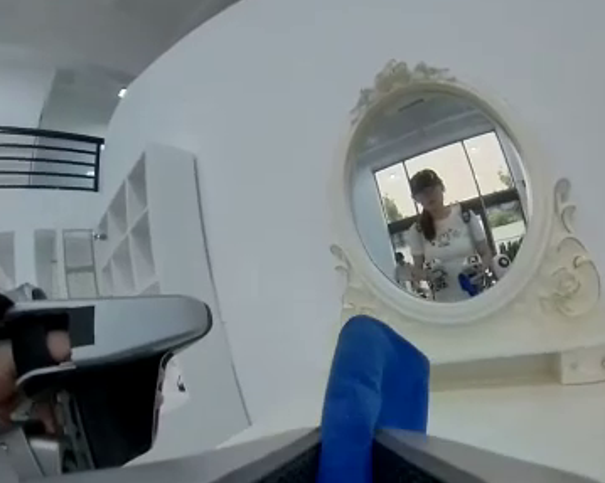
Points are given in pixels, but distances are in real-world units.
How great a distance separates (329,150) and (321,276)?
0.394 metres

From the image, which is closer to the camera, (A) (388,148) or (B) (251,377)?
(A) (388,148)

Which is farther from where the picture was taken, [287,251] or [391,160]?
[287,251]

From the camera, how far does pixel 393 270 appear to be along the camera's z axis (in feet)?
2.126

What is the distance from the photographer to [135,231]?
1.236 metres

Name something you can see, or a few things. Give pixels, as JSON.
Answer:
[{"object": "cloth", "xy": [368, 411]}]

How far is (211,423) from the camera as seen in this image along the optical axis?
899 millimetres

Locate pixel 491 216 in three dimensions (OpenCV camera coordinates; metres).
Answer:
(0.442, -0.081, 0.517)

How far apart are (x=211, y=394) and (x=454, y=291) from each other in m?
1.035

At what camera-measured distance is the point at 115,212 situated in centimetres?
150.2

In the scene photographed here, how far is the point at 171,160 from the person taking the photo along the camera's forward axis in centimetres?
124.1

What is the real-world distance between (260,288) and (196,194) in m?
0.651

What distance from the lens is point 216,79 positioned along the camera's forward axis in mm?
1277

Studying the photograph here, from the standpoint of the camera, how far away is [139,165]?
123.0cm

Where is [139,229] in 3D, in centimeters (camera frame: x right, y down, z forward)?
(-81.2, -8.6, 122.0)

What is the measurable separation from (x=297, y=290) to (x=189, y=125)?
1181mm

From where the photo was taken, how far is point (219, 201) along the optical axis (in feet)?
3.826

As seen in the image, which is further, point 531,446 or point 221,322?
point 221,322
